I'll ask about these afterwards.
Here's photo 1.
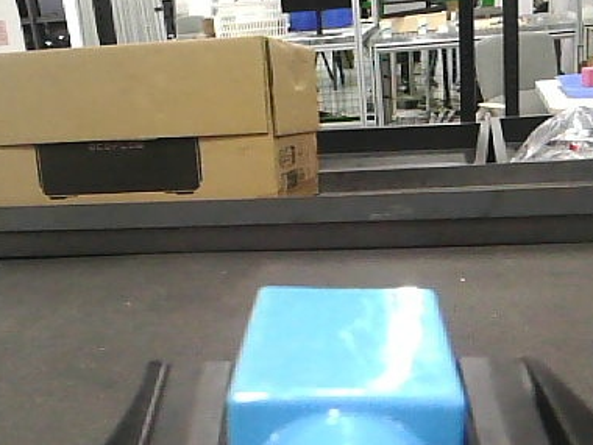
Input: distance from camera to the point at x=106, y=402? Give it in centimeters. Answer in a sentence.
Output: The point at x=106, y=402 lies at roughly 71.1 cm from the camera.
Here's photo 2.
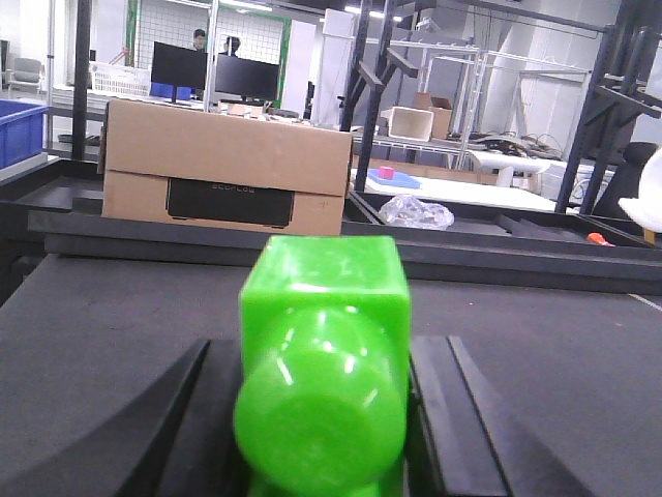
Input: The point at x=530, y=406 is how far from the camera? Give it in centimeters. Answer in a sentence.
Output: From the viewpoint of this photo, the point at x=530, y=406 is 67.7 cm away.
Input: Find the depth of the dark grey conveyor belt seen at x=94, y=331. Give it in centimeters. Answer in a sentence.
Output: From the lens, the dark grey conveyor belt seen at x=94, y=331 is about 69.3 cm away.
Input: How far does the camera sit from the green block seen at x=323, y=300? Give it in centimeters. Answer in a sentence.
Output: Seen from the camera, the green block seen at x=323, y=300 lies at a depth of 9.2 cm.
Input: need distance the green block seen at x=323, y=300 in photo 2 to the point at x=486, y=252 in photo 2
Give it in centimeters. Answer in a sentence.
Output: Measured point to point, the green block seen at x=323, y=300 in photo 2 and the point at x=486, y=252 in photo 2 are 105.4 cm apart.
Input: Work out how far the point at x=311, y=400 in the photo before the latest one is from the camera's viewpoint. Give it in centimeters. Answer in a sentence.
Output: Looking through the camera, the point at x=311, y=400 in the photo before the latest one is about 9.4 cm away.
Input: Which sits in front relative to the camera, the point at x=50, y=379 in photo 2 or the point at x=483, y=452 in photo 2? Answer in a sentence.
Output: Of the two, the point at x=50, y=379 in photo 2 and the point at x=483, y=452 in photo 2, the one nearest the camera is the point at x=483, y=452 in photo 2.
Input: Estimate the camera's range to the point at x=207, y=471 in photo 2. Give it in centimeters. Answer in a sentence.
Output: The point at x=207, y=471 in photo 2 appears at a camera distance of 8.2 cm.
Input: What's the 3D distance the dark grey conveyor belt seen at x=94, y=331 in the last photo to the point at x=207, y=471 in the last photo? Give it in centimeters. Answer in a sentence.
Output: The dark grey conveyor belt seen at x=94, y=331 in the last photo and the point at x=207, y=471 in the last photo are 68.2 cm apart.
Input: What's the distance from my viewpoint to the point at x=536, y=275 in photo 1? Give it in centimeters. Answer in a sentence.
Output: The estimated depth of the point at x=536, y=275 in photo 1 from the camera is 86.8 cm.
